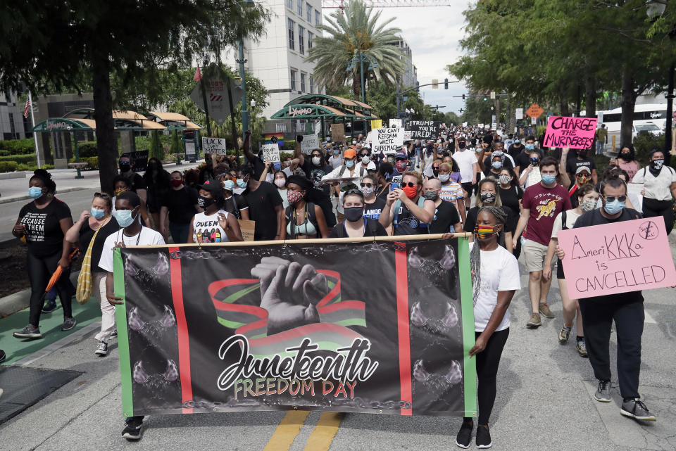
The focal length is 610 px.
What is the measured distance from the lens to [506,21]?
81.2 ft

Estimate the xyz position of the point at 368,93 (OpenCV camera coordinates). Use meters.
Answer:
(3.73, -16.11, 74.06)

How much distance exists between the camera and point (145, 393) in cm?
442

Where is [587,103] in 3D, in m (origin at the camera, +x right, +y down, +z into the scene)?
(10.44, -5.13, 25.47)

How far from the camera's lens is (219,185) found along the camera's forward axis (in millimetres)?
6539

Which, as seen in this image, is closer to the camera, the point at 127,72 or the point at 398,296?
the point at 398,296

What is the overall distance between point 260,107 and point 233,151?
8.48 m

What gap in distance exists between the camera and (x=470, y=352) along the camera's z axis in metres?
4.09

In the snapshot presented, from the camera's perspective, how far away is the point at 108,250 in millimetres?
5457

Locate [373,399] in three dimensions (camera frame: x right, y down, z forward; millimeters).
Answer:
(249, 1219, 4266)

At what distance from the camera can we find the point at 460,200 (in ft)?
28.0

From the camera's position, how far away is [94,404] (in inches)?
200

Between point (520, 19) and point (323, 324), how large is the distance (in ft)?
71.7

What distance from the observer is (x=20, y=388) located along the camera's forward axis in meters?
5.47

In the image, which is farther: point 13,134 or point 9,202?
point 13,134

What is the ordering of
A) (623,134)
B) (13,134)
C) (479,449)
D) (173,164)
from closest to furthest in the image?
(479,449), (623,134), (173,164), (13,134)

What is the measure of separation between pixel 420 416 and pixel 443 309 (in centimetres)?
103

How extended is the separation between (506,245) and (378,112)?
73.2 meters

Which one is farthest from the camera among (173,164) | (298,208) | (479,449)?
(173,164)

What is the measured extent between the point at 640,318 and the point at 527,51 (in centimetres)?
2011

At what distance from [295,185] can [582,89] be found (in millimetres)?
27060

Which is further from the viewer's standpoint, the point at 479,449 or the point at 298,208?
the point at 298,208

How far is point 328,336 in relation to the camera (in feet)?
14.2
